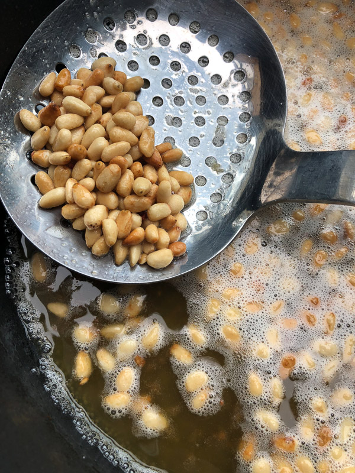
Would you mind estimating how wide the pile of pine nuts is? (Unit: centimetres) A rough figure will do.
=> 6 cm.
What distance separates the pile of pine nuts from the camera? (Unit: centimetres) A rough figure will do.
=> 28 cm.
